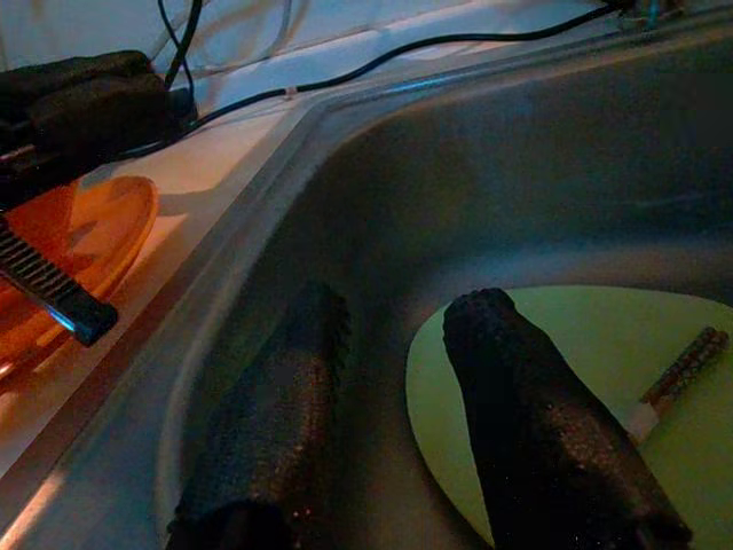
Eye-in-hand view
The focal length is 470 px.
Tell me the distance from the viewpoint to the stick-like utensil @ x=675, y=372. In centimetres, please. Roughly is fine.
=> 24 cm
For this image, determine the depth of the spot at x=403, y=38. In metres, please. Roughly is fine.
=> 0.39 m
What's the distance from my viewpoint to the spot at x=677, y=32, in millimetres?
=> 281 mm
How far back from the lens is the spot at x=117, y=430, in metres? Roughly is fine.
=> 0.13 m
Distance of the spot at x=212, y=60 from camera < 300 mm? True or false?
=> false
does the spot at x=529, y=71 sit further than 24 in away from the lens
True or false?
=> false
